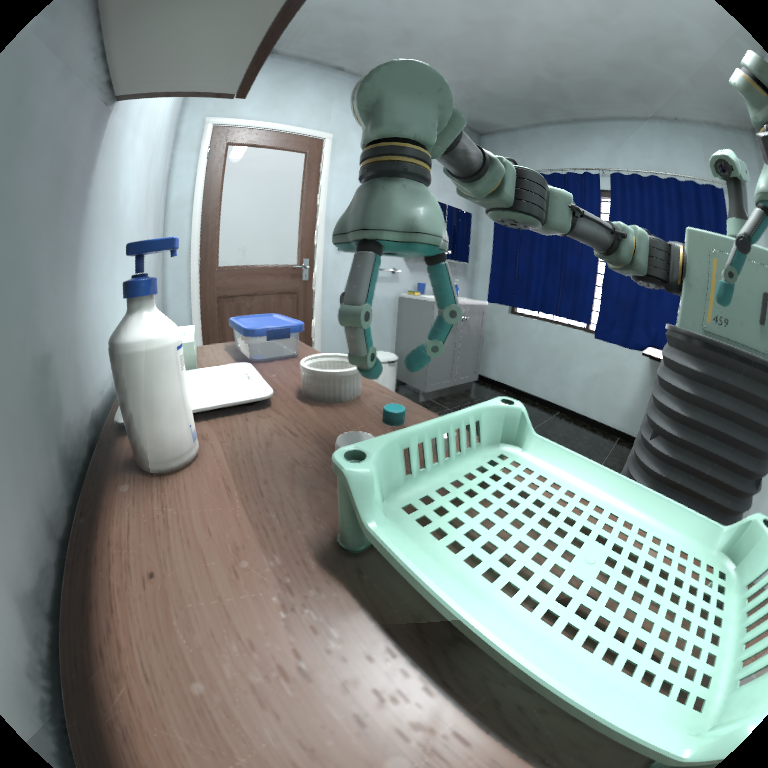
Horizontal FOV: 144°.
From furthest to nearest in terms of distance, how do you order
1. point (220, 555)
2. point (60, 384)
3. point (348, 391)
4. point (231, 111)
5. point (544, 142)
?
point (544, 142), point (231, 111), point (348, 391), point (60, 384), point (220, 555)

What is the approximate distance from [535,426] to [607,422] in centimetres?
69.6

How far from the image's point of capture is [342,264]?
82.19 inches

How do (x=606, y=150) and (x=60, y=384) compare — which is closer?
(x=60, y=384)

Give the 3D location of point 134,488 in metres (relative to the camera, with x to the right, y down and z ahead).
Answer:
(-0.220, 0.092, 0.195)

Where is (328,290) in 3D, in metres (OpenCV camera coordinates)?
(-0.397, -0.669, 2.094)

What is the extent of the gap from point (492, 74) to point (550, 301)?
194.3cm

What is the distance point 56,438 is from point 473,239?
10.758ft

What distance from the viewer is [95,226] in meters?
0.262

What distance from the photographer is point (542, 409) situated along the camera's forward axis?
2.458 meters

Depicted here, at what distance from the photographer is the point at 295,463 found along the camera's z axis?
0.886 ft

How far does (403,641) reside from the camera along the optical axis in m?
0.120

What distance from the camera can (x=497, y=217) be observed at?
0.389 m

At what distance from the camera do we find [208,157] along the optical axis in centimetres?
127.1

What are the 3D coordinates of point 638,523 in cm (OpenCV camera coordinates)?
(17.9, 9.8, 14.6)

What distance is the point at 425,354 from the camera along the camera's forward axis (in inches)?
10.22

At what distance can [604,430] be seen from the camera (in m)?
2.071

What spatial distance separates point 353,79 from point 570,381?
10.114 feet

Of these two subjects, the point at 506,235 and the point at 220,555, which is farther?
the point at 506,235

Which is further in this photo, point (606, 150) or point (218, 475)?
point (606, 150)

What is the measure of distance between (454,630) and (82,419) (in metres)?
0.414

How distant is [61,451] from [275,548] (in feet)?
0.764

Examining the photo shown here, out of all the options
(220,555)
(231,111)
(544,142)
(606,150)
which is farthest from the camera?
(544,142)
